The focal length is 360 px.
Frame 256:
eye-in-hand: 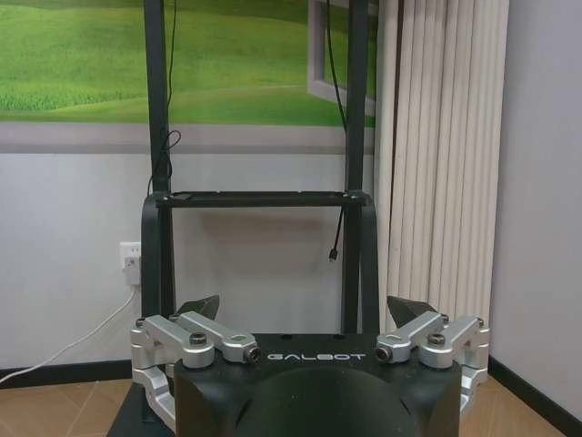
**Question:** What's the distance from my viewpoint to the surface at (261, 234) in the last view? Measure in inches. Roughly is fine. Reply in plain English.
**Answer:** Approximately 43 inches.

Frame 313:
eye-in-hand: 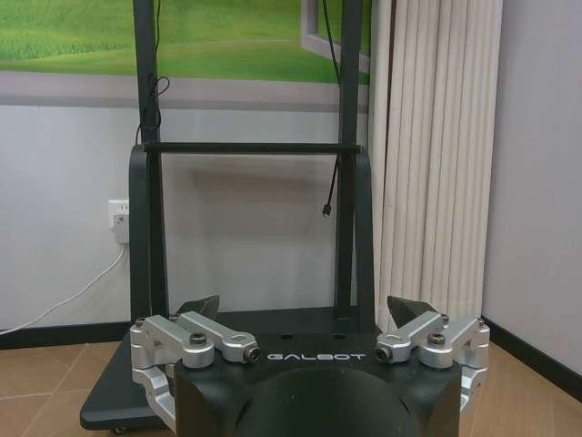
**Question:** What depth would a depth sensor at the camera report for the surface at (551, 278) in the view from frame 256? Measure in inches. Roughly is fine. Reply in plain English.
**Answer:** It's about 36 inches away.

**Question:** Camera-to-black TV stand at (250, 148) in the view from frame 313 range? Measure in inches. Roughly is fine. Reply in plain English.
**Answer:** I'd say 30 inches.

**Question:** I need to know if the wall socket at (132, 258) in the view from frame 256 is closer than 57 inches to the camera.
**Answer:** Yes

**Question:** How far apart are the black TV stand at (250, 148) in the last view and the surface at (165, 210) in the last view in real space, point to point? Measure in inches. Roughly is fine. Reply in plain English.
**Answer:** They're about 16 inches apart.

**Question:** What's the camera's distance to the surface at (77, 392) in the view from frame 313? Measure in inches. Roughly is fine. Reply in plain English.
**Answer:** Close to 33 inches.

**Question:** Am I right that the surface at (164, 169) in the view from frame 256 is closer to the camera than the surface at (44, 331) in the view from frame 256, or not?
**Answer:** Yes

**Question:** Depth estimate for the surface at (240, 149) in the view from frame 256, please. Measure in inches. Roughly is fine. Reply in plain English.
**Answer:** It's roughly 41 inches from the lens.

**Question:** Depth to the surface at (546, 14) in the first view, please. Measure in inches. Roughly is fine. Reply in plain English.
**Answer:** Depth: 35 inches.

